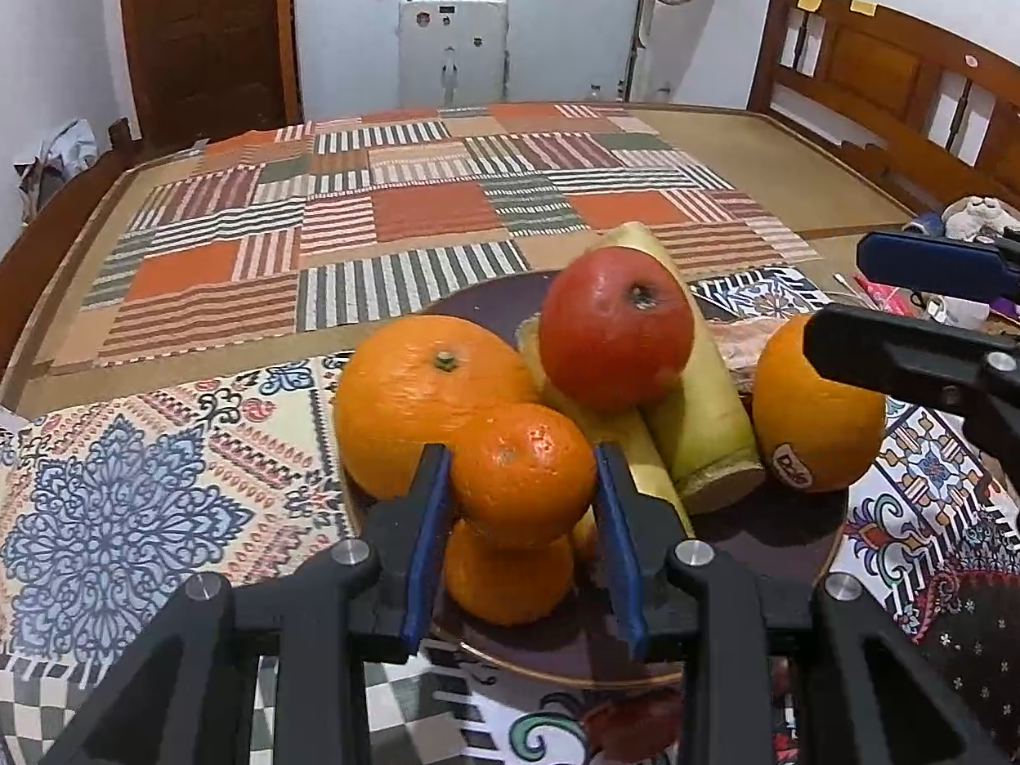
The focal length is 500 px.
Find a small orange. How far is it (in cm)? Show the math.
Position in the image: (522, 465)
Opposite edges: (451, 474), (595, 474)
Span in pixels = 595 - 451 = 144 px
Actual span ≈ 3.1 cm
Distance from the camera = focal length * actual span / span in pixels = 500 * 3.1 / 144 = 10.8 cm
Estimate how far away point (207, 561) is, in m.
0.145
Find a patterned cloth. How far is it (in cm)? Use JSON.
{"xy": [331, 221], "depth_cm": 69.6}
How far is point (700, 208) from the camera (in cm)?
81.1
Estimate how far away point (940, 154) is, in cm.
88.3
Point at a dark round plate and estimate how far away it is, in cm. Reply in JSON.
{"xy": [780, 531], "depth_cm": 15.3}
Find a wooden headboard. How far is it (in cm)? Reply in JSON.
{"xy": [890, 44], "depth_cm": 90.9}
